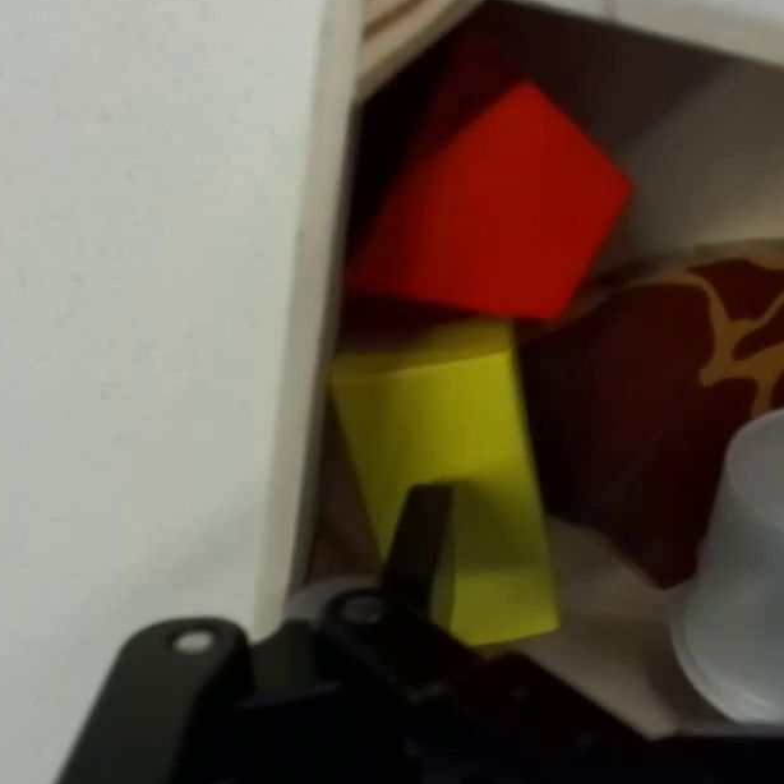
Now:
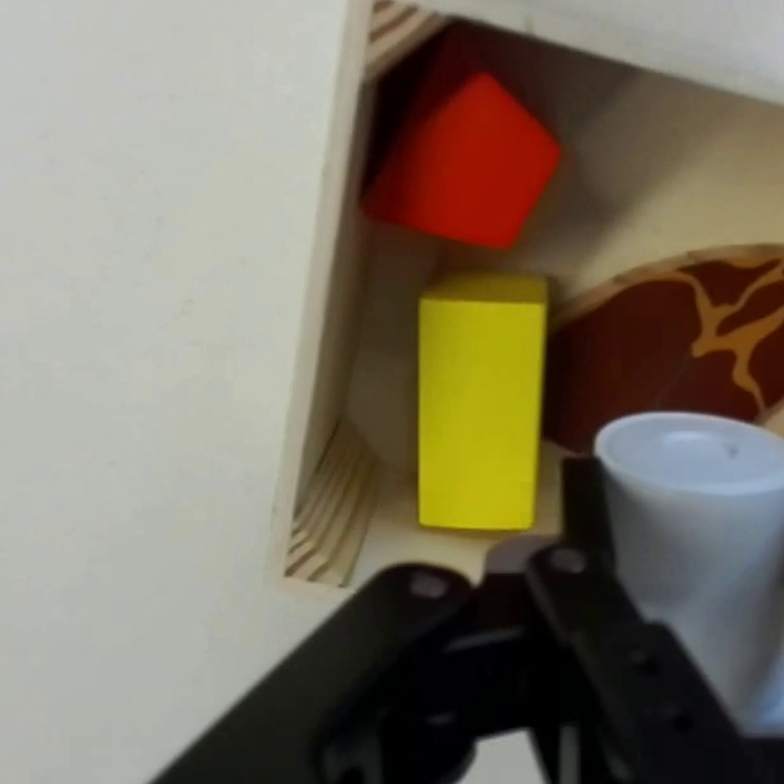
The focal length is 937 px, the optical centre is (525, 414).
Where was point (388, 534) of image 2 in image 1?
hidden
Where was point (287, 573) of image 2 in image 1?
hidden
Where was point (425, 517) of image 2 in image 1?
hidden
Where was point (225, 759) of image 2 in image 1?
on the gripper
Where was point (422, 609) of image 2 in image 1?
on the gripper
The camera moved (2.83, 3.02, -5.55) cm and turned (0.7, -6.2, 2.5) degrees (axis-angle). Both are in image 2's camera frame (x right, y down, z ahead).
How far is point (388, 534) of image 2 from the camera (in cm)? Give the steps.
In image 1: hidden, so can't triangulate
Depth by eye ~ 23.7 cm
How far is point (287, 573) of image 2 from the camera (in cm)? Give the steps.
In image 1: hidden, so can't triangulate
Depth by eye ~ 21.3 cm
